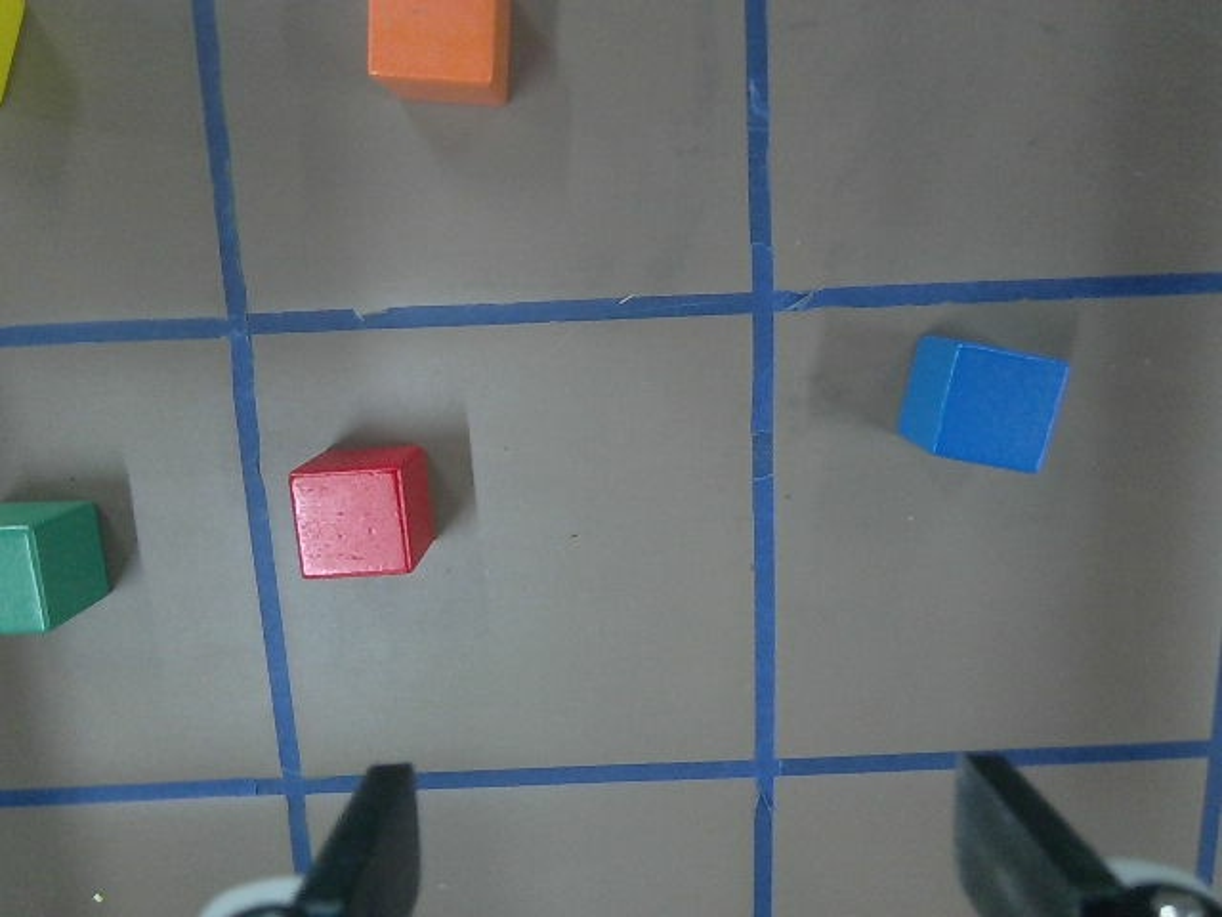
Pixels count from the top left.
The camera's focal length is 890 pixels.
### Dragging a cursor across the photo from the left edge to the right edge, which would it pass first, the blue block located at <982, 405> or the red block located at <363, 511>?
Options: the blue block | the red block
the red block

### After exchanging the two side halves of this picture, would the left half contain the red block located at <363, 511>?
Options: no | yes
no

